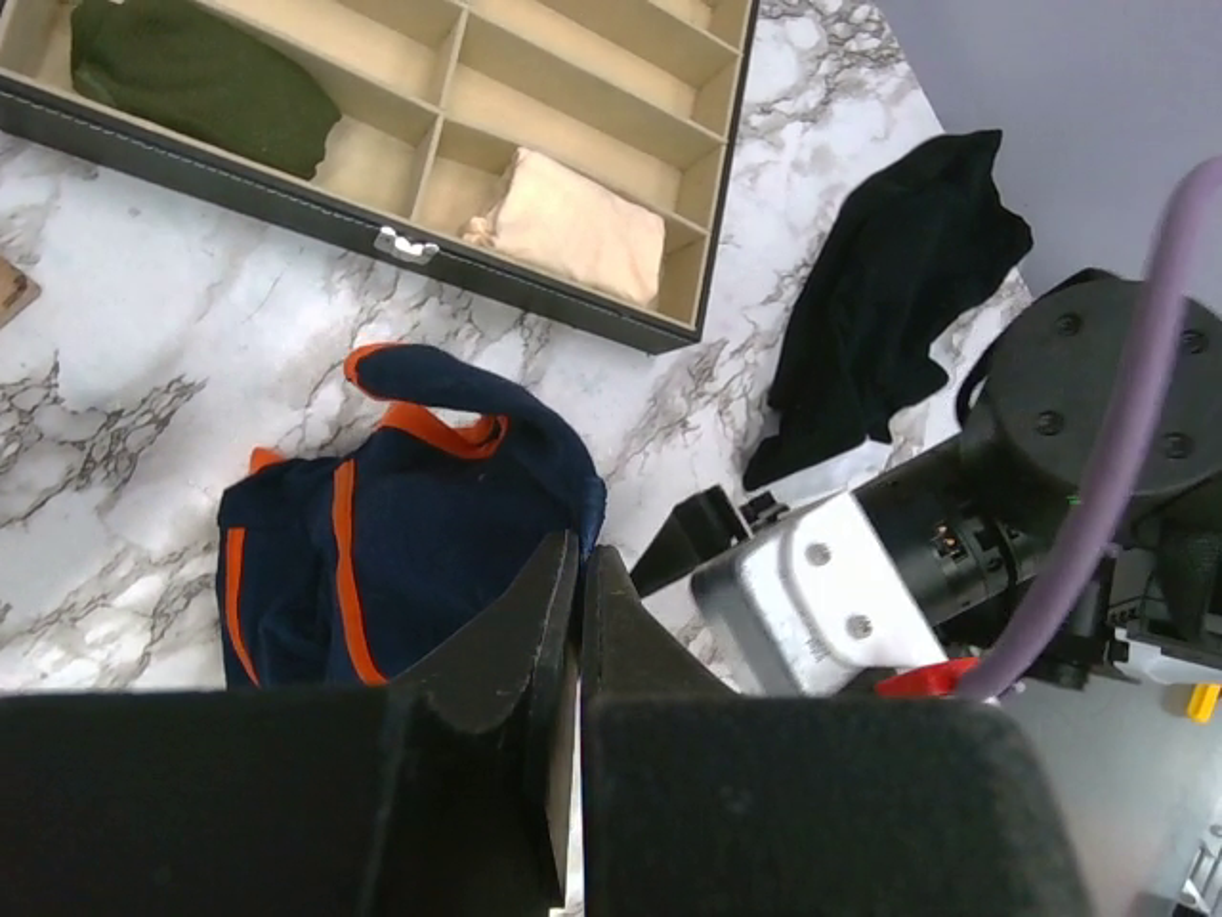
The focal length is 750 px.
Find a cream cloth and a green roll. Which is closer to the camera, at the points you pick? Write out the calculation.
Cream cloth: pixel (558, 220), depth ≈ 38.4 cm
Green roll: pixel (163, 62), depth ≈ 30.6 cm
Compare the depths: 30.6 < 38.4
Closer: green roll
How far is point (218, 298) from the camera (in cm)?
35.4
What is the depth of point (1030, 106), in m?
0.58
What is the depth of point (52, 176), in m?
0.32
